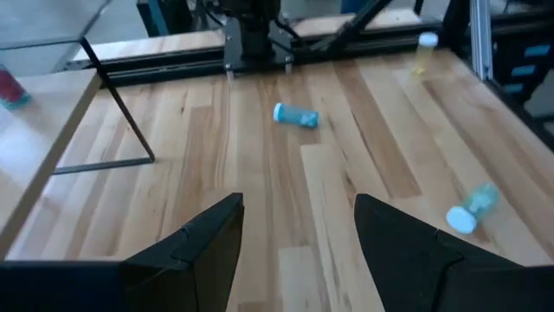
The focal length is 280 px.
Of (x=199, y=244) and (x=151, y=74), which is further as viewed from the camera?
(x=151, y=74)

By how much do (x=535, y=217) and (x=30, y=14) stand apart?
4.20 meters

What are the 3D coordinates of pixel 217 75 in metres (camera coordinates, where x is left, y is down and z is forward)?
(0.114, -0.153, 0.521)

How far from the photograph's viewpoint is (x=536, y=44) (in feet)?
1.71

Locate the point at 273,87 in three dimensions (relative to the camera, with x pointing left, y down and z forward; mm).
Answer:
(9, -121, 483)

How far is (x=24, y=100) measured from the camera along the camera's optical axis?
0.25 m

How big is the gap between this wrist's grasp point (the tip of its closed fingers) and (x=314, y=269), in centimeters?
19.8

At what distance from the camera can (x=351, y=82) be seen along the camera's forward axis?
1.569ft

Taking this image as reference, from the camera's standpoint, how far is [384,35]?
533 mm

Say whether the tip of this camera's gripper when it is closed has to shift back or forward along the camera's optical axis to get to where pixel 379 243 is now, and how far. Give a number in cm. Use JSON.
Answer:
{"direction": "back", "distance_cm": 2.2}

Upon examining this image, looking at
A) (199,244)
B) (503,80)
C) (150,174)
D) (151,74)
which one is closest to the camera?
(199,244)

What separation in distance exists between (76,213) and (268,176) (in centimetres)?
24.4

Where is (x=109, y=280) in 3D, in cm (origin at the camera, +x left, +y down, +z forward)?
(2.1, 1.5, 3.4)

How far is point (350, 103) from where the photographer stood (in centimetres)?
44.3

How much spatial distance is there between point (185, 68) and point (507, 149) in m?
0.52

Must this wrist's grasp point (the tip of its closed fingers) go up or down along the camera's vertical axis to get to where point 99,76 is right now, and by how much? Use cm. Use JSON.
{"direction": "up", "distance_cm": 10.3}

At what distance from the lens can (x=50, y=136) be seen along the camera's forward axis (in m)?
0.22

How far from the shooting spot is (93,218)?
339 mm

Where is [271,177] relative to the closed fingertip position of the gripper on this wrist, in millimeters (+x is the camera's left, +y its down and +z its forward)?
(20, 5, 251)

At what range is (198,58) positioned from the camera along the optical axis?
53.7 cm

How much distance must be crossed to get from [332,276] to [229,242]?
224 mm

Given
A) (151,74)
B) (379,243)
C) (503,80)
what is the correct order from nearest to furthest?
(379,243), (151,74), (503,80)

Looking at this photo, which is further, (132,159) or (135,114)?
(135,114)

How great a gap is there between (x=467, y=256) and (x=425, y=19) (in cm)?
63.2

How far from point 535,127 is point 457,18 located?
0.23 m

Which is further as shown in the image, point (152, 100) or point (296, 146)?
point (152, 100)

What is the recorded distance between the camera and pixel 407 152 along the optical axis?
1.217 feet
